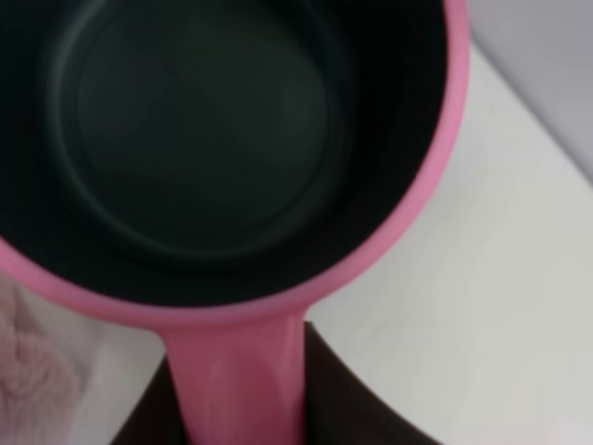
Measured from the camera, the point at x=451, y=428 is 17.0 cm away.
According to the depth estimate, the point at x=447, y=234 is 18.5 cm from the camera.
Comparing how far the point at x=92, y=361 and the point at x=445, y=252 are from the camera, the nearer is the point at x=92, y=361.
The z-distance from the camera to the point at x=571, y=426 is 17.5 cm.
